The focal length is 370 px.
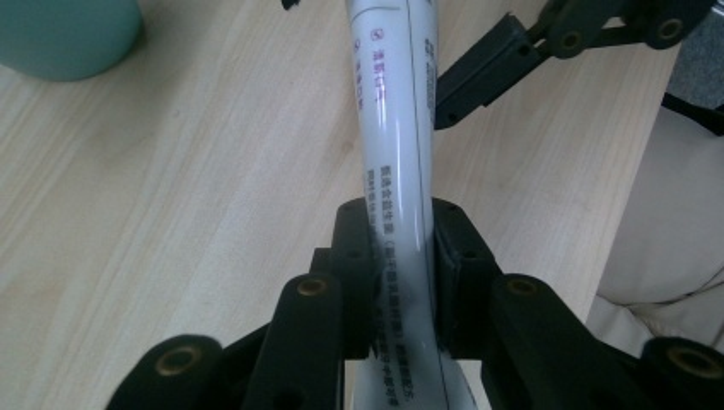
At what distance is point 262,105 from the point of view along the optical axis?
187 mm

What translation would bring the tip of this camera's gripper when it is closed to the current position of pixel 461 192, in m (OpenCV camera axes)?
(0.043, -0.014, 0.081)

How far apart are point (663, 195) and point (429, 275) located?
299 millimetres

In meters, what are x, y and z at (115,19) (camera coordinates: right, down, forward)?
(-0.109, -0.082, 0.162)

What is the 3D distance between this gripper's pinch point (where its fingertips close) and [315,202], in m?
0.080

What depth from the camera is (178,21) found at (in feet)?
0.611

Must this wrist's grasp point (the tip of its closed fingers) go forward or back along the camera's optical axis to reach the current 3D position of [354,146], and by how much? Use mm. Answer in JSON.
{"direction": "forward", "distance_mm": 77}

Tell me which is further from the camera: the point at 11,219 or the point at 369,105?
the point at 11,219

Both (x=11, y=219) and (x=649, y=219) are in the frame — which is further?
(x=649, y=219)

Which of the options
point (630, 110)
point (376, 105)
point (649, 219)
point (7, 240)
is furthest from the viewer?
point (649, 219)

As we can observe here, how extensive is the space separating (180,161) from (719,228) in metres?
0.381

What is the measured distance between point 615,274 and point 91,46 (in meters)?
0.382

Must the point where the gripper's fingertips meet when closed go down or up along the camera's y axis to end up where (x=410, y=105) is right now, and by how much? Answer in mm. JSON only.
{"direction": "up", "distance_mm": 28}

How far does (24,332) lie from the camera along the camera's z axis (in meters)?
0.165

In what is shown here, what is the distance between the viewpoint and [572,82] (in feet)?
0.685

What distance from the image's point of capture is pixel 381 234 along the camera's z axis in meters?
0.081

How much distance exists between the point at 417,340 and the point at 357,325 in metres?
0.015

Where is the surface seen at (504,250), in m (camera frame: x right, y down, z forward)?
(0.074, 0.024, 0.194)

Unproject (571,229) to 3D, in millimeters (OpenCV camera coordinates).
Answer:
(113, 13, 199)

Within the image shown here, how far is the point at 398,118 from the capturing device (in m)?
0.077

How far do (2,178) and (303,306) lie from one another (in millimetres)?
190

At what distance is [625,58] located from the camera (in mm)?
215

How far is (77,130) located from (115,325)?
0.308ft

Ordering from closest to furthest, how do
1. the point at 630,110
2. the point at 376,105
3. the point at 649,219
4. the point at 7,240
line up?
the point at 376,105 → the point at 7,240 → the point at 630,110 → the point at 649,219

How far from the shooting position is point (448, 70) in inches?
4.98

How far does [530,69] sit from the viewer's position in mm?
111

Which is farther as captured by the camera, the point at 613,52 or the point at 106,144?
the point at 613,52
